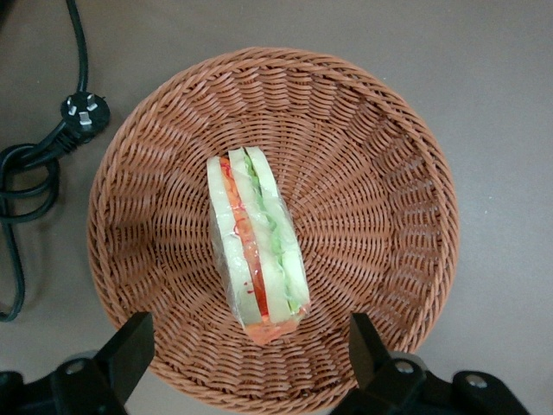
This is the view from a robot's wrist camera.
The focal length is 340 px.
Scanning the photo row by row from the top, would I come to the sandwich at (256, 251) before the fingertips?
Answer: Yes.
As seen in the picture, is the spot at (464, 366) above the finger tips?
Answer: No.
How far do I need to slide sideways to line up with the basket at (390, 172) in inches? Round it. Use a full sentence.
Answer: The TCP must translate sideways to align with the basket at (390, 172), by 4 in to the right.
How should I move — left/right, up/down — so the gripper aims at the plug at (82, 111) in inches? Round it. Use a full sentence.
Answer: For a straight-on approach to the plug at (82, 111), shift the end effector 6 in to the left and 5 in up.
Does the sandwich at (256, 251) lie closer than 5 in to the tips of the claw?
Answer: Yes
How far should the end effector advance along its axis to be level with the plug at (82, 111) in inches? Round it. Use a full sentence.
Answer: Along where the gripper points, the separation between its tips and the plug at (82, 111) is 5 in.
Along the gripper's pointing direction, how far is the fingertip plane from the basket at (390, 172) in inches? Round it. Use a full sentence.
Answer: Projected onto the approach axis, the distance from the fingertips to the basket at (390, 172) comes to 5 in.
